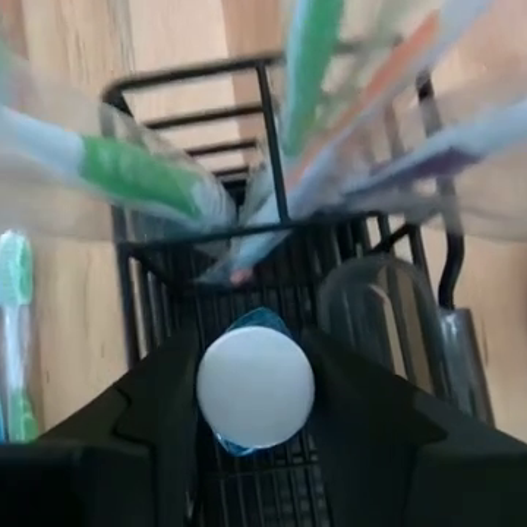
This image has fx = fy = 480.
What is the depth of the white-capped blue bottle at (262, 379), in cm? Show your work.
Physical span ≈ 2.1 cm
Endpoints: (205, 418), (303, 352)
Apparent span = √((303 − 205)² + (418 − 352)²) = 118 px
Distance from the camera = focal length × physical span ÷ apparent span = 480 × 2.1 ÷ 118 = 8.5 cm
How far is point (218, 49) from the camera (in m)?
0.222
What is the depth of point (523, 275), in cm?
19.4
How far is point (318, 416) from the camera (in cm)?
9.2
